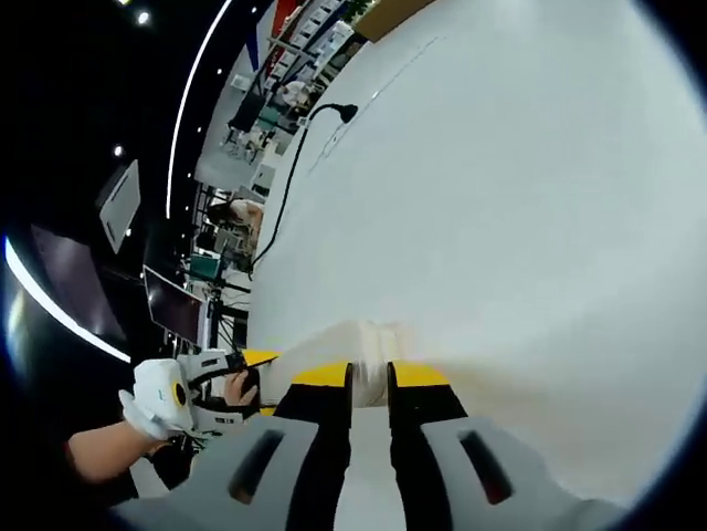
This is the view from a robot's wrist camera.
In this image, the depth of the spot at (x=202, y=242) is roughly 293.4 cm.
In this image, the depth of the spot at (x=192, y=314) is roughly 58.8 cm.
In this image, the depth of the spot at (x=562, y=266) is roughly 8.1 cm.
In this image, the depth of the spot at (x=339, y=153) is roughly 34.6 cm.
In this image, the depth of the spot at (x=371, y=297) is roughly 18.7 cm.
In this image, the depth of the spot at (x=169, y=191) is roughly 369.7 cm.
